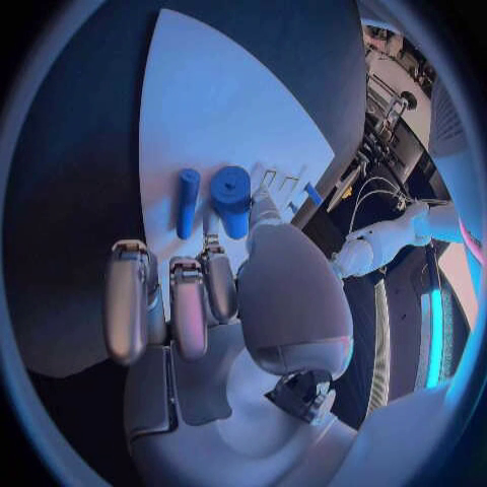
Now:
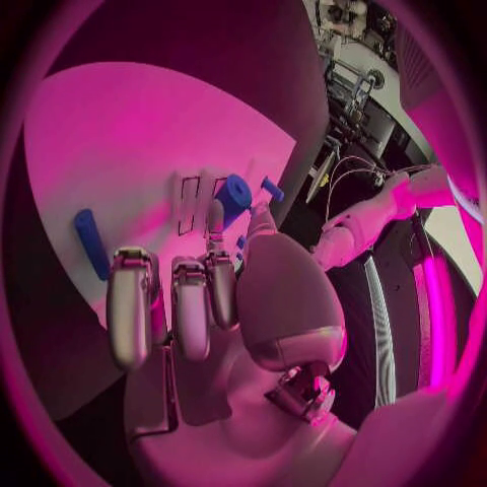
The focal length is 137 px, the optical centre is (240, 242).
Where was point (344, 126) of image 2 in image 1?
[375, 146]
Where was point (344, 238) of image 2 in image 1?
[364, 252]
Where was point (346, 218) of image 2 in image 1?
[368, 233]
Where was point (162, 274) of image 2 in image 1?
hidden
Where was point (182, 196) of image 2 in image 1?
[260, 182]
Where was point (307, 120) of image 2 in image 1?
[347, 137]
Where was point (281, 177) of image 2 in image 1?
[317, 183]
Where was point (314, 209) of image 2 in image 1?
[333, 219]
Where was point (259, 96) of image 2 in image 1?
[321, 115]
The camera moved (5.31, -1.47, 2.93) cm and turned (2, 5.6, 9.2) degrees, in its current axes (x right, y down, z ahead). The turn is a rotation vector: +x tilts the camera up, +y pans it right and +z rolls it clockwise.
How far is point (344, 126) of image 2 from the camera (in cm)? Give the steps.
Same point in image 1: (375, 146)
Lens distortion: too large to triangulate
Depth ≈ 39.6 cm
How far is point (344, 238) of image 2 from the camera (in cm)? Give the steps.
Same point in image 1: (364, 252)
Lens distortion: too large to triangulate
Depth ≈ 29.4 cm
